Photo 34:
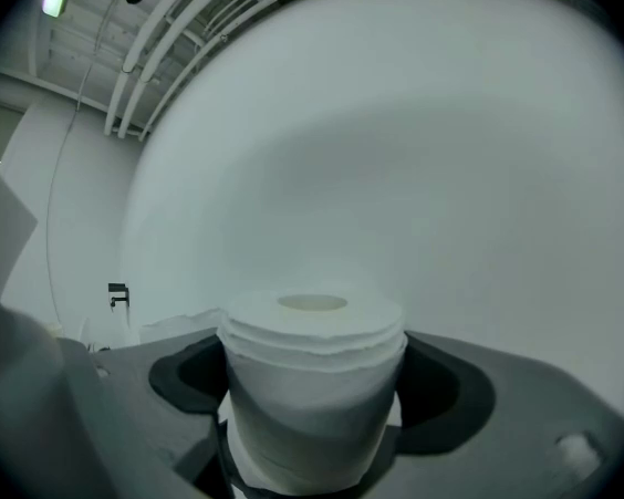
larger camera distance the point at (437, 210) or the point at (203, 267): the point at (203, 267)
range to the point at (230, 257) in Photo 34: 20.7 cm
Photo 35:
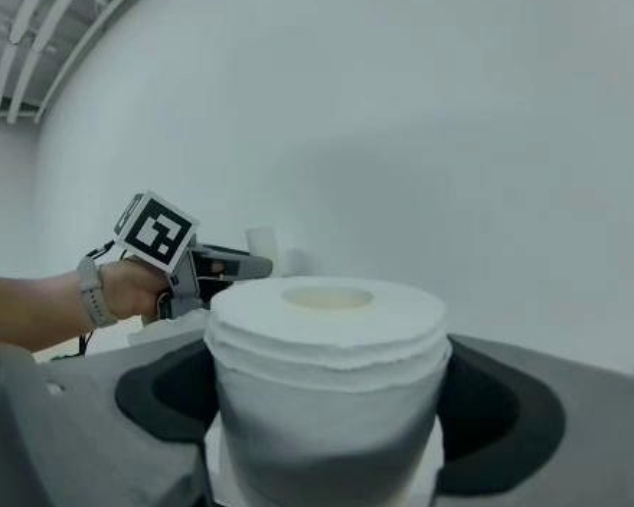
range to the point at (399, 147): 32.4 cm
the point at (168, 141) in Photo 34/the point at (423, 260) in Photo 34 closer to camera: the point at (423, 260) in Photo 34
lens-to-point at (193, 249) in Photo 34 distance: 25.9 cm
